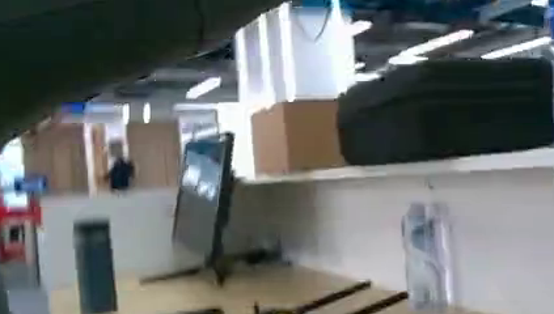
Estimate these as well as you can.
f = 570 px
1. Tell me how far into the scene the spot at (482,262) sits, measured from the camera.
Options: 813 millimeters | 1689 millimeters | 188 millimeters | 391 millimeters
813 millimeters
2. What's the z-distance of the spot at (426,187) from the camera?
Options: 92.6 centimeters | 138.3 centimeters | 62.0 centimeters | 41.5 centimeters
92.6 centimeters
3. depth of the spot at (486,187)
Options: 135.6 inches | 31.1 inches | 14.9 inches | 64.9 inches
31.1 inches
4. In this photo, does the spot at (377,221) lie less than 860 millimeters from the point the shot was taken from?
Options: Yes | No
No
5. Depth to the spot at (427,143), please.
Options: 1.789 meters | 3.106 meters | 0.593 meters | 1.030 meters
0.593 meters
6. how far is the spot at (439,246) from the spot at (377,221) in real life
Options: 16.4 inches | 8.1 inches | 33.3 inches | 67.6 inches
8.1 inches
